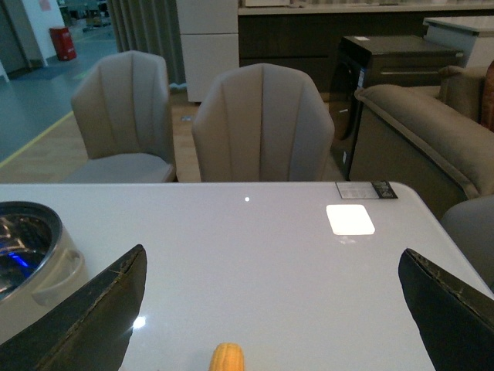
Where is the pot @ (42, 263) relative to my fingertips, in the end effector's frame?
left 26.2 cm; down 19.7 cm; forward 20.3 cm
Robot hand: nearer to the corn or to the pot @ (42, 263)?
the corn
